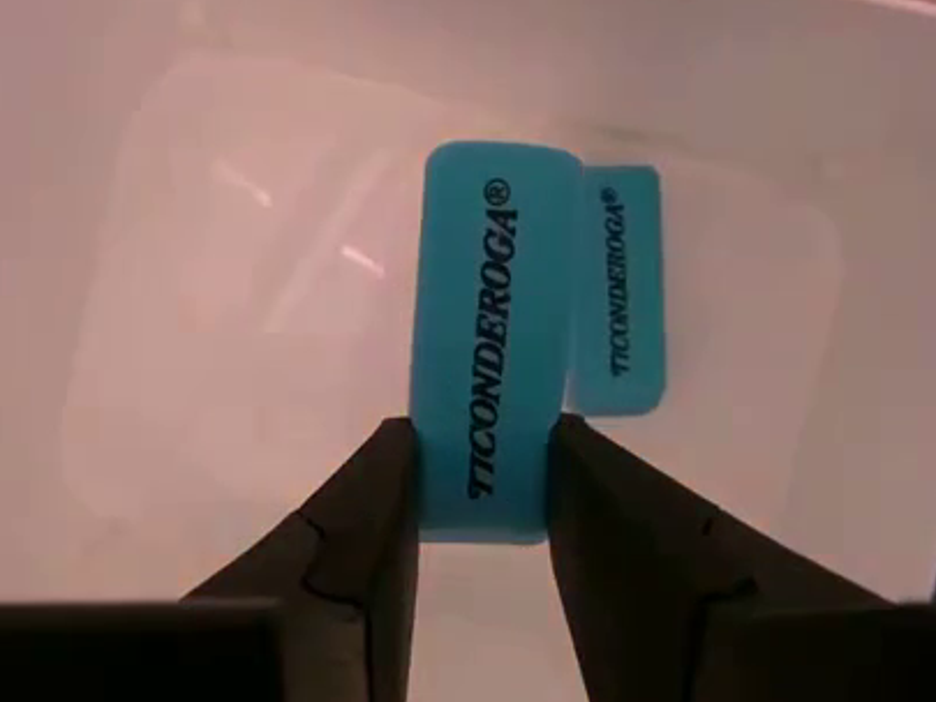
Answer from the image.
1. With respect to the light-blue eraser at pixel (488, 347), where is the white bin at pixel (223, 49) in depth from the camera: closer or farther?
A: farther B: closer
A
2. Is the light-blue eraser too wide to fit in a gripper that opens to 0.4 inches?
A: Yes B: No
A
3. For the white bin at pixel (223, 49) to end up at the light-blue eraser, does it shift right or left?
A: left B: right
B
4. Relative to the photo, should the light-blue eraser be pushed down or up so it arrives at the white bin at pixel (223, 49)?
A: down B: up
B
